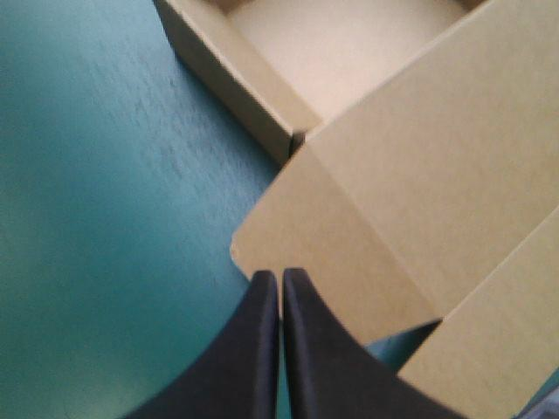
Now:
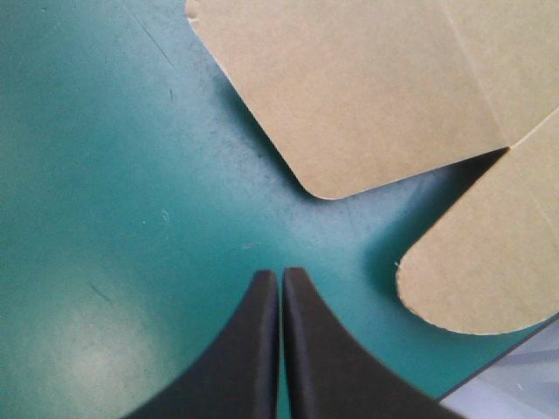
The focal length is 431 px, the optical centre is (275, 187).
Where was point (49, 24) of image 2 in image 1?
[133, 245]
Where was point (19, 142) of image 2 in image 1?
[112, 327]
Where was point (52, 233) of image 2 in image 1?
[132, 391]
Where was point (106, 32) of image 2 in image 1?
[169, 249]
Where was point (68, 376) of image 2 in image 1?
out of view
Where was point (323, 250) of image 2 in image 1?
hidden
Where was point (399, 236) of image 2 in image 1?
hidden
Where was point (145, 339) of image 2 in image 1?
out of view
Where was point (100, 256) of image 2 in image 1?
hidden
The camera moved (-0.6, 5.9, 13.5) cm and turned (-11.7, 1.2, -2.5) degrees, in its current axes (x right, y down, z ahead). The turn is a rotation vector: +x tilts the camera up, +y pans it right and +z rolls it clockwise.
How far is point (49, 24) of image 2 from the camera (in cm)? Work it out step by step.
In image 1: (133, 245)
Lens distortion: small
Corrected for the turn = (133, 245) rotated by (11.7, -1.2, 2.5) degrees = (123, 150)
Shift in y = 150 - 24 = 126 px
Pixels from centre = 150 - 187 = -37 px
Depth = (focal length * move down - pixels from centre * move ahead) / shift = (431 * 5.9 - (-37) * 13.5) / 126 = (2542.9 - (-499.5)) / 126 = 3042.4 / 126 = 24.1 cm
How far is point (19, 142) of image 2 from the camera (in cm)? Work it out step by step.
In image 1: (112, 327)
Lens distortion: small
Corrected for the turn = (112, 327) rotated by (11.7, -1.2, 2.5) degrees = (105, 228)
Shift in x = 105 - 19 = 86 px
Pixels from centre = 105 - 275 = -170 px
Depth = (focal length * move right - pixels from centre * move ahead) / shift = (431 * (-0.6) - (-170) * 13.5) / 86 = (-258.6 - (-2295)) / 86 = 2036.4 / 86 = 23.7 cm
